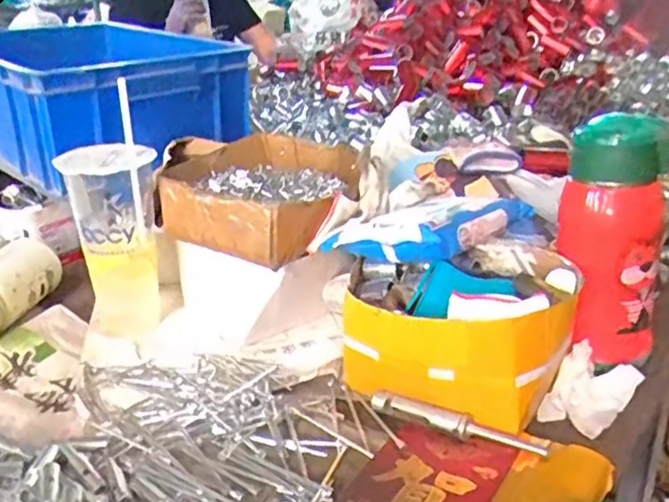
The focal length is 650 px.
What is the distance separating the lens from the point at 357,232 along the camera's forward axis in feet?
1.80

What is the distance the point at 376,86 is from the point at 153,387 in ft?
2.55

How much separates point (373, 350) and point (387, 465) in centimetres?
9.1

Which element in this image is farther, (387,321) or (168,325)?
(168,325)

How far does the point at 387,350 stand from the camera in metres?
0.50

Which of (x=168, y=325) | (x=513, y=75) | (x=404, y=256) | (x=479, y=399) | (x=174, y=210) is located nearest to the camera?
(x=479, y=399)

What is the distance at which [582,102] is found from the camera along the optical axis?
1.03 meters

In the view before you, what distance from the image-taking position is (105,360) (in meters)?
0.61

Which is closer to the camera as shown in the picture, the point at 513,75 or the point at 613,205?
the point at 613,205

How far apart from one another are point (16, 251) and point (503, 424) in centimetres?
51.2

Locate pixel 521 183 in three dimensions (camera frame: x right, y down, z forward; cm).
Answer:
(20.9, -7.5, 73.4)

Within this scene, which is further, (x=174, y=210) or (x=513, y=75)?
(x=513, y=75)

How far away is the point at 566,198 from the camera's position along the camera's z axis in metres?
0.52

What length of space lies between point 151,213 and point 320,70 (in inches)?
35.27

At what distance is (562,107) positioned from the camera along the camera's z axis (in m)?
1.08

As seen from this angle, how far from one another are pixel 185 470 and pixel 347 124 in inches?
26.25

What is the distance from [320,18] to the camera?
2.75 meters

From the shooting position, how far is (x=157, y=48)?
1093 mm

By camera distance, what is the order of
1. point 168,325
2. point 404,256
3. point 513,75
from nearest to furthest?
point 404,256, point 168,325, point 513,75

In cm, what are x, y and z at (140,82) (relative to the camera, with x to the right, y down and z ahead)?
(-23.7, -20.5, 79.6)

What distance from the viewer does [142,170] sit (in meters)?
0.62

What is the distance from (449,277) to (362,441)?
0.14 metres

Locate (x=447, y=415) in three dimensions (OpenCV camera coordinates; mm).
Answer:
(85, 123, 487)
